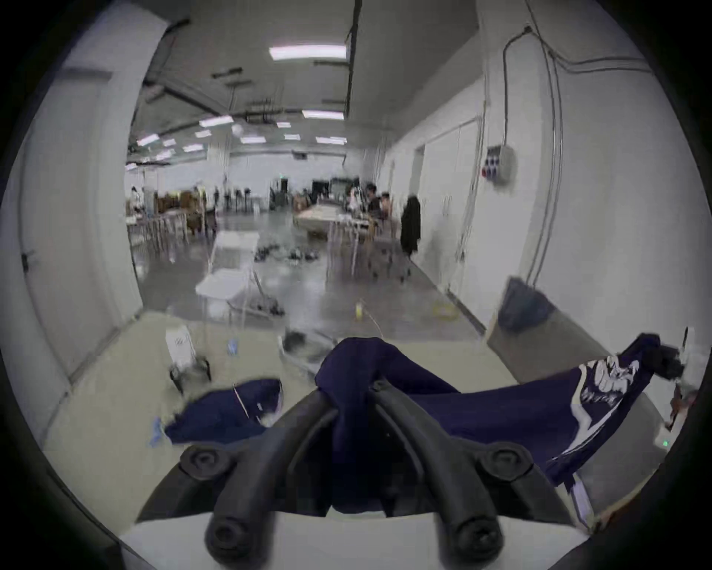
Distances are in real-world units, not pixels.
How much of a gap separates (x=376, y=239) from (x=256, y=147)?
481.9 cm

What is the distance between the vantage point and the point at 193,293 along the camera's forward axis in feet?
6.561

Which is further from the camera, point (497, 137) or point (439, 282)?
point (439, 282)

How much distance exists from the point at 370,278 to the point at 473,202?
1663 millimetres

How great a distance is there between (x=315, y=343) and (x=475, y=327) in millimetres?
1901

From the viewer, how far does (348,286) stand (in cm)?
259.6

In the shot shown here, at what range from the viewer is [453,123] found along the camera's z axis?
226.4 cm

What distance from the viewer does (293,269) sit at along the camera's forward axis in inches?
113.62

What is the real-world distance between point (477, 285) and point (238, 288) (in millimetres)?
2221

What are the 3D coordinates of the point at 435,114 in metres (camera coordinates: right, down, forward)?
(1.444, -3.119, 2.817)

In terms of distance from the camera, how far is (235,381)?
24.12 inches

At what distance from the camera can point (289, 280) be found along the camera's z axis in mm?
2546

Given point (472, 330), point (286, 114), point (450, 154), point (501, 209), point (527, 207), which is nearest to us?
point (527, 207)

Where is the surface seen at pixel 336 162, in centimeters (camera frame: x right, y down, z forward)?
(-53.7, -341.3, 520.0)

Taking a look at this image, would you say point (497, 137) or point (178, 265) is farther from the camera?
point (178, 265)

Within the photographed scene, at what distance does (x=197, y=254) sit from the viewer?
3.138 metres

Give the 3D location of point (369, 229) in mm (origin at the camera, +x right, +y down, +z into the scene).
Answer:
(238, -1037, 3811)

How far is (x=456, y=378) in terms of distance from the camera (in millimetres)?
753

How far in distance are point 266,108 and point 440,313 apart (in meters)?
6.688

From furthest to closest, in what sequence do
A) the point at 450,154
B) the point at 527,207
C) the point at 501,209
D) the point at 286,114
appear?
the point at 286,114, the point at 450,154, the point at 501,209, the point at 527,207

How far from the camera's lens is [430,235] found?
3224 millimetres

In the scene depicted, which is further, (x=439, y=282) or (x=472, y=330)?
(x=439, y=282)

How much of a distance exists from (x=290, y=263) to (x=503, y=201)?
9.377 ft
